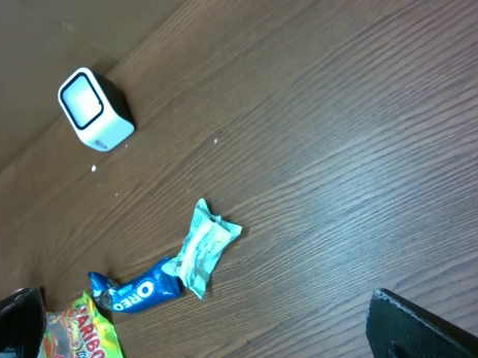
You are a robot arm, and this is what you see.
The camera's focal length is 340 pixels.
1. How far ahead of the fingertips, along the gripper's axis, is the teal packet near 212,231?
About 31.1 cm.
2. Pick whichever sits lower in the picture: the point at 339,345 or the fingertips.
The point at 339,345.
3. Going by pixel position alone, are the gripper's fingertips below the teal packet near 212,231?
Yes.
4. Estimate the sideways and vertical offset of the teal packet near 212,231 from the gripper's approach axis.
1.0 cm to the right, then 17.5 cm down.
